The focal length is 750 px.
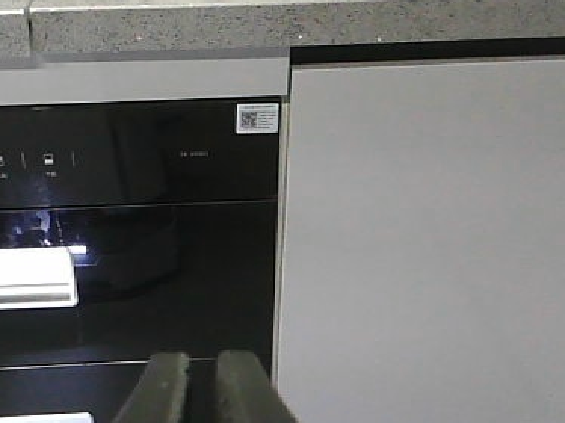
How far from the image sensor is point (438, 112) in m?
0.717

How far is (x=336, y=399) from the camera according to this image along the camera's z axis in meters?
0.902

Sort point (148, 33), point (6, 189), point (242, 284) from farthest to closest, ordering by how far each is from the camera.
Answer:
point (242, 284) → point (6, 189) → point (148, 33)

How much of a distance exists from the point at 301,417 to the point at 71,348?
29.0 centimetres

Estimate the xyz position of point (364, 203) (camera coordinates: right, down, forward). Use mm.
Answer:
(81, -8, 759)

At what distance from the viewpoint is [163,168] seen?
0.714m

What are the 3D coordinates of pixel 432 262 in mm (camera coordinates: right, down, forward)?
(156, 53, 807)

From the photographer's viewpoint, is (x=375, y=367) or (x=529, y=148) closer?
(x=529, y=148)

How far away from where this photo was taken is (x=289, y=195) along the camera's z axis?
2.442ft

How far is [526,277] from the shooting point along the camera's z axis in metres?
0.833

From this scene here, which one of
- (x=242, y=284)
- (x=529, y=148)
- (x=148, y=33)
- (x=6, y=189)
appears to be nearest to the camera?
(x=148, y=33)

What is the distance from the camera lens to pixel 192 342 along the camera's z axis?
0.832m

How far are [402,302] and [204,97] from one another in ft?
1.057

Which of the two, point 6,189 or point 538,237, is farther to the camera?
point 538,237

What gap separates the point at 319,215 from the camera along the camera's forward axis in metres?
0.761

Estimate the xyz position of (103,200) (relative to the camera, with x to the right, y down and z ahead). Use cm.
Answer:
(-17.4, -1.1, 72.2)

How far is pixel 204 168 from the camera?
2.362ft

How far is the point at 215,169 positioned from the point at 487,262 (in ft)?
1.005

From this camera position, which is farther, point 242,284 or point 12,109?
point 242,284

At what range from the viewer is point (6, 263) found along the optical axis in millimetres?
746

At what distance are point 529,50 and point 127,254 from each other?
0.424 meters

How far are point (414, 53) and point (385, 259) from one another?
0.219 m

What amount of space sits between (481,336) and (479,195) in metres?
0.187
